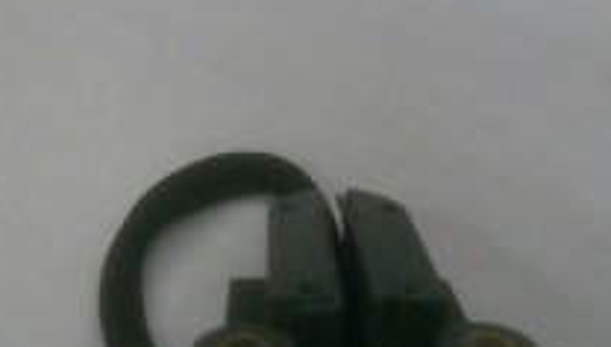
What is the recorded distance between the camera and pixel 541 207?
121 millimetres

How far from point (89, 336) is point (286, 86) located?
61mm

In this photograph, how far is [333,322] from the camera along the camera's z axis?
74 millimetres

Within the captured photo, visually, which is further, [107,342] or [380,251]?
[107,342]

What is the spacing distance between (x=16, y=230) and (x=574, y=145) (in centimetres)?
10.8

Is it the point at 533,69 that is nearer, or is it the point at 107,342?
the point at 107,342

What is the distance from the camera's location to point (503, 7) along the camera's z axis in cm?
14.0

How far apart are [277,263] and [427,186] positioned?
5.0 cm

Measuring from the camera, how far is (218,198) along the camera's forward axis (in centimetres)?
12.1

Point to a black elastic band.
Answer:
(133, 274)

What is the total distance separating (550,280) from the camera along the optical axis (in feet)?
0.38

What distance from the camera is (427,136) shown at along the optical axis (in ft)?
0.42

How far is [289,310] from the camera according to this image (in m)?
0.07

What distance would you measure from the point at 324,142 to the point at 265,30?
1.14 inches

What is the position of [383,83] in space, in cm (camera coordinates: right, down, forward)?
(1.6, -1.8, 13.1)

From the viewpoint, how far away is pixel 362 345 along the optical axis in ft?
0.25

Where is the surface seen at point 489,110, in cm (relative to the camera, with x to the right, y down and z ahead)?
(3.6, -1.2, 12.9)
